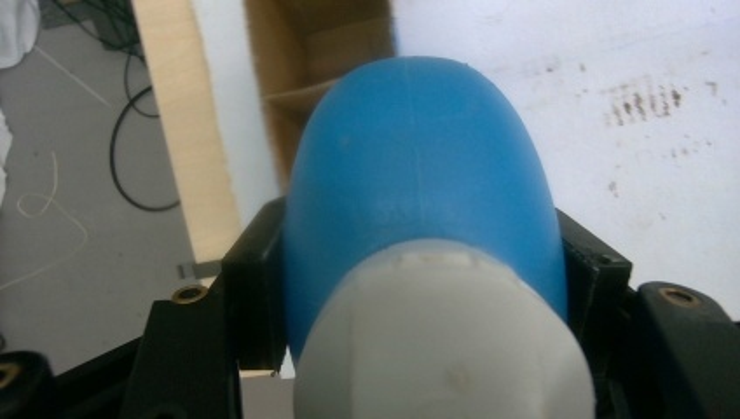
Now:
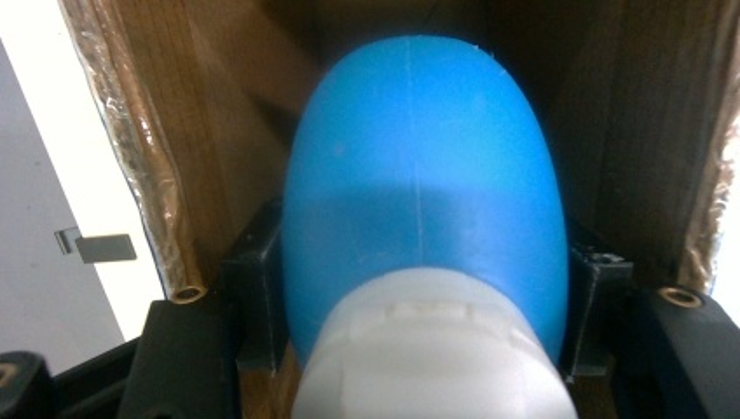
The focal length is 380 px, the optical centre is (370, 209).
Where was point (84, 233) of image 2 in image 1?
[197, 260]
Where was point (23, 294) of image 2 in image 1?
hidden
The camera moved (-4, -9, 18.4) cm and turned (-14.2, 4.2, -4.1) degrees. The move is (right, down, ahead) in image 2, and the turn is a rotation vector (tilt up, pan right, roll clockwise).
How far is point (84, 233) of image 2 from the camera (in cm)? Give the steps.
Match in image 1: (197, 260)
Lens distortion: small
Without the rotation = (197, 260) rotated by (14.2, -4.2, 4.1) degrees = (162, 151)
Shift in y = 151 - 233 = -82 px
Pixels from centre = 151 - 209 = -58 px
Depth = (focal length × move down - pixels from centre × move ahead) / shift = (380 × (-9) - (-58) × 18.4) / (-82) = (-3420 - (-1067.2)) / (-82) = -2352.8 / (-82) = 28.7 cm
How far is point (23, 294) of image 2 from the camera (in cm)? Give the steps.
Match in image 1: hidden, so can't triangulate
Depth ≈ 107.9 cm
